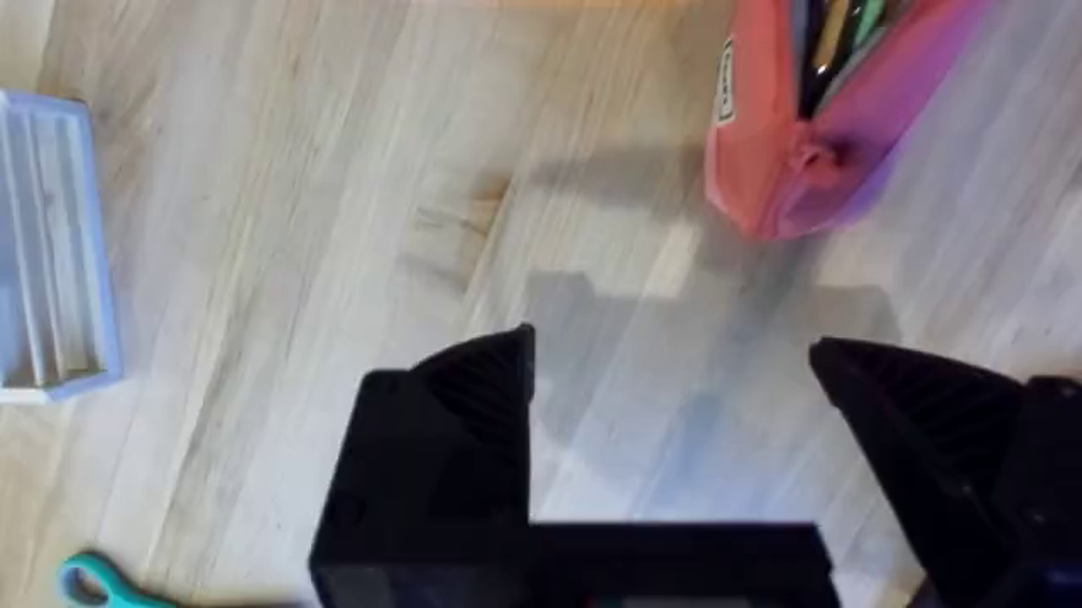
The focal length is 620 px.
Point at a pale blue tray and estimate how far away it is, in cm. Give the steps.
Position in the image: (49, 245)
Endpoints: (60, 98), (60, 397)
Size in pixels = 397 - 98 = 299 px
Physical size ≈ 18.4 cm
Depth = focal length × physical size / size in pixels = 620 × 18.4 / 299 = 38.2 cm
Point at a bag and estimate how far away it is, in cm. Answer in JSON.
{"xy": [830, 144], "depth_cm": 22.8}
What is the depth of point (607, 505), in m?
0.353
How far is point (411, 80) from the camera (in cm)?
34.8
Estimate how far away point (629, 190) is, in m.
0.329
